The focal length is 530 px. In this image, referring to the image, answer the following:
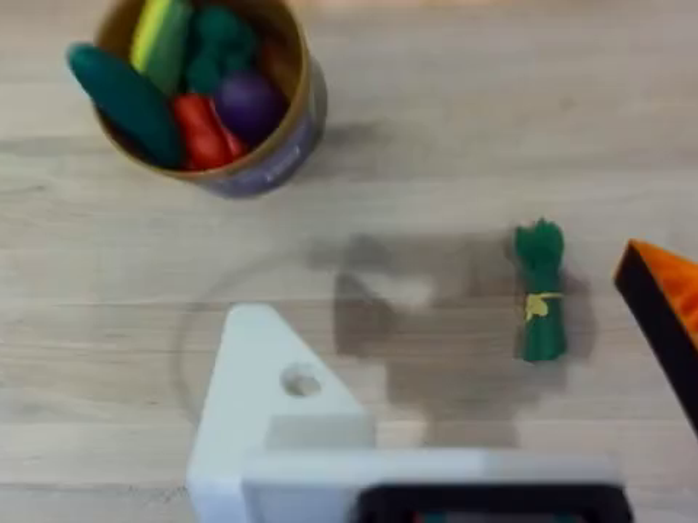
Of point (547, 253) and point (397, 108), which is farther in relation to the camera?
point (397, 108)

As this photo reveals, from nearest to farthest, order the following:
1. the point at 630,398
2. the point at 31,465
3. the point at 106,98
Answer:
the point at 106,98 → the point at 630,398 → the point at 31,465

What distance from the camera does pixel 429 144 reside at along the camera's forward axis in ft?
1.427

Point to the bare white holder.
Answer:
[263, 392]

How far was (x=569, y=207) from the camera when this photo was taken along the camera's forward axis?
0.410 meters

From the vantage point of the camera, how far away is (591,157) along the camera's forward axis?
0.417 m

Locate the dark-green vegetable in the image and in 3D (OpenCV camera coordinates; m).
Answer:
(540, 291), at (0.140, 0.022, 0.383)

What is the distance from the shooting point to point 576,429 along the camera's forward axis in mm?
377

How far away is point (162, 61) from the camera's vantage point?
1.269ft

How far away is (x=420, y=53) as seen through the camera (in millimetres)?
455

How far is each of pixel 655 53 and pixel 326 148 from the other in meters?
0.284

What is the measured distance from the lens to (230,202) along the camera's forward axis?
1.464 feet

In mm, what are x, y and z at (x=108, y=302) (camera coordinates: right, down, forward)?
(-199, 34, 445)

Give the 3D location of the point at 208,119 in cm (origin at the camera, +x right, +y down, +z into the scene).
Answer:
(-10.2, -10.3, 39.1)

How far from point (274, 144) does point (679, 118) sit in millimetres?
322

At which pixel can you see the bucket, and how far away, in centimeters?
[204, 87], 39.8 centimeters

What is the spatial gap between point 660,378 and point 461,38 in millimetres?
316

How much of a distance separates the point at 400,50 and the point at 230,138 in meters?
0.174

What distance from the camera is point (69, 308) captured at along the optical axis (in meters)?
0.451
